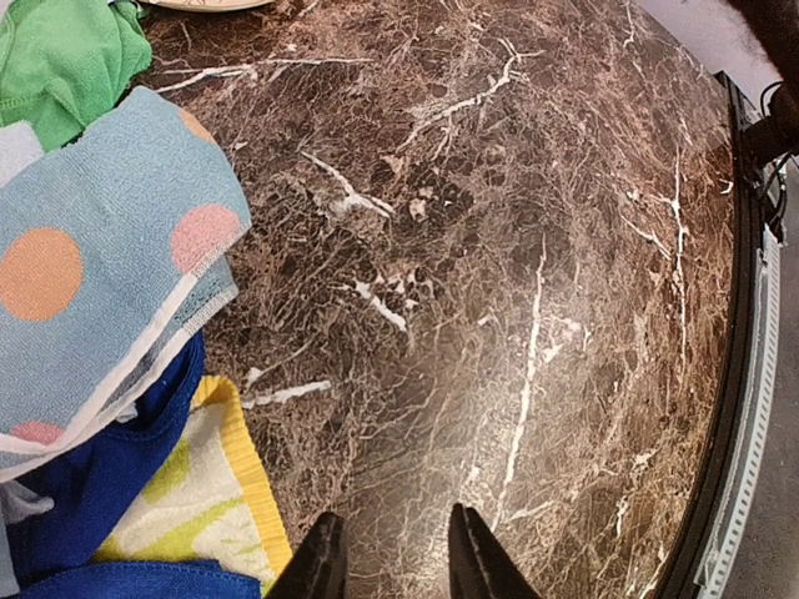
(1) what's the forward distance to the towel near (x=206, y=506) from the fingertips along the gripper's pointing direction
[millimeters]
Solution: around 64 millimeters
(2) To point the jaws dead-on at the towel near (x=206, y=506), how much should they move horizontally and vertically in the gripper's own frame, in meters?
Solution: left by 0.094 meters / down by 0.081 meters
